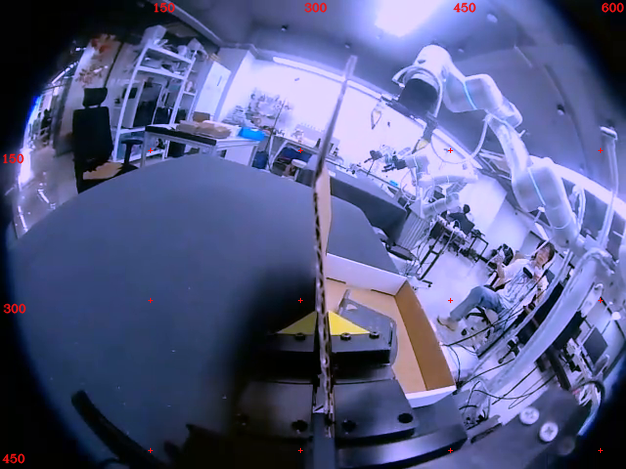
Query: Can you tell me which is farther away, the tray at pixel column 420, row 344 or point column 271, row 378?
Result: the tray at pixel column 420, row 344
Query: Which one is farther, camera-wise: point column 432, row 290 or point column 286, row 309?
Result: point column 432, row 290
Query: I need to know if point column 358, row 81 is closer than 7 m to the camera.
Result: yep
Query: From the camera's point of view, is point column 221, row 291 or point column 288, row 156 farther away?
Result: point column 288, row 156
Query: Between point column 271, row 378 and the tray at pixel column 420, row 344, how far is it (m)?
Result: 0.234 m
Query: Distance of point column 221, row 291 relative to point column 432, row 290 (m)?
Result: 2.508 m
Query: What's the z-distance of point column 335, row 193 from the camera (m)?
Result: 1.208 m
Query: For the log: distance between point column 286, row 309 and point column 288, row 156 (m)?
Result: 4.153 m
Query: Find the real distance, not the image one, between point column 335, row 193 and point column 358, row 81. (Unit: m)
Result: 3.699 m
